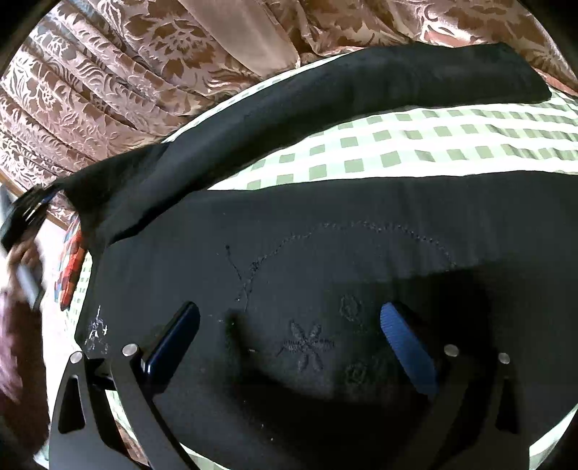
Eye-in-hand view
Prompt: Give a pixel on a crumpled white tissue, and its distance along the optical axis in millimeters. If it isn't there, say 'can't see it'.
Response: can't see it

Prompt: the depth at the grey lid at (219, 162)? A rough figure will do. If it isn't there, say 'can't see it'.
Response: can't see it

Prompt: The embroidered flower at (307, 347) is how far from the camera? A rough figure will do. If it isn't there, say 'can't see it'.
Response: approx. 107 mm

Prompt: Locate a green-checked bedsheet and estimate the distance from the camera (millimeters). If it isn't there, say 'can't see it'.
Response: (415, 141), 142 mm

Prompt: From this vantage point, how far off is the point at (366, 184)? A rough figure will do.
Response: approx. 134 mm

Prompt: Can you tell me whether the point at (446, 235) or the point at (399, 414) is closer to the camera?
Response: the point at (399, 414)

